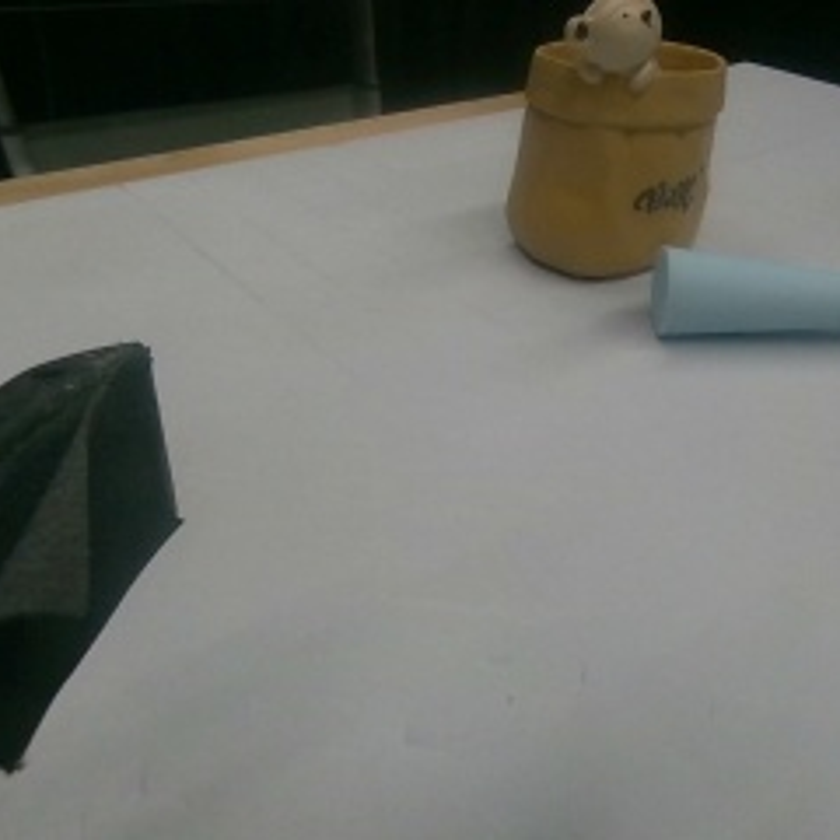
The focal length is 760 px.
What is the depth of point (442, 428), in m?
0.221
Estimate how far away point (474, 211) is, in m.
0.357
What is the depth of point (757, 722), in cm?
14.8
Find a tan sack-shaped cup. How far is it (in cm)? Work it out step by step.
Location: (607, 194)
Opposite edges: (594, 279), (626, 86)
Apparent size = sqrt((626 - 594)**2 + (279 - 86)**2) = 196 px
True size ~ 7.1 cm
Depth = focal length * true size / apparent size = 760 * 7.1 / 196 = 27.5 cm
